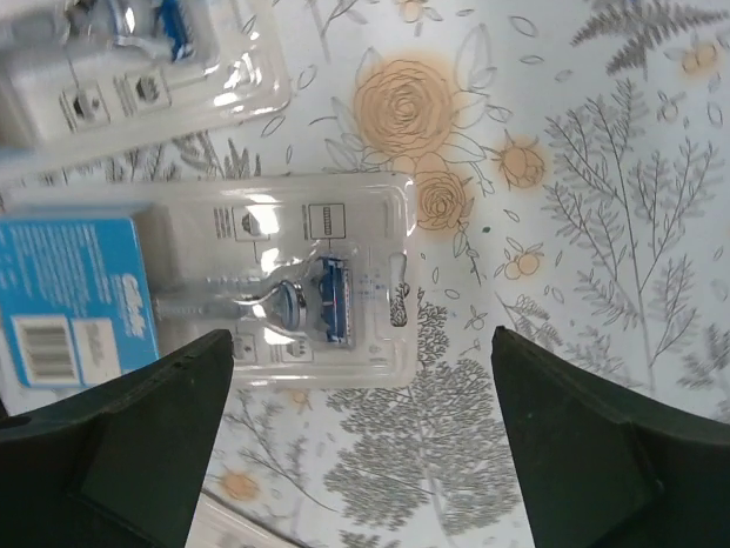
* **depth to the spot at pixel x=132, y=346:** 20.6cm.
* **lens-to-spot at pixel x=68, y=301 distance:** 20.1cm.
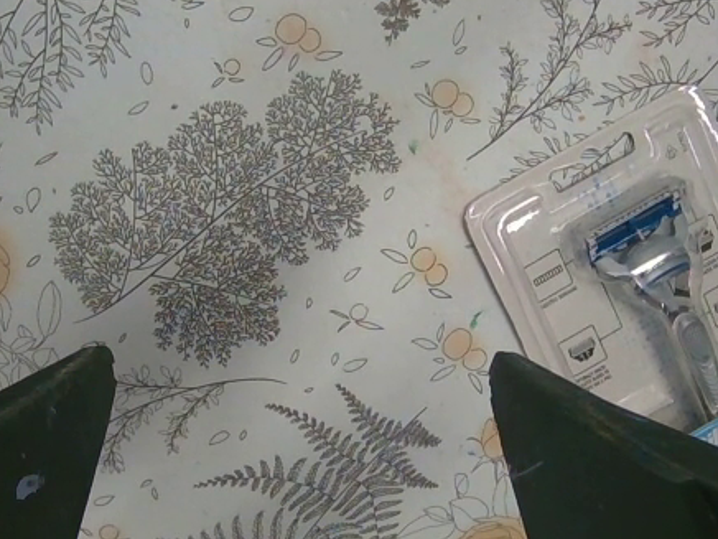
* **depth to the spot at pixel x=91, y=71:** 21.7cm.
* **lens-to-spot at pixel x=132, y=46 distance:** 21.8cm.
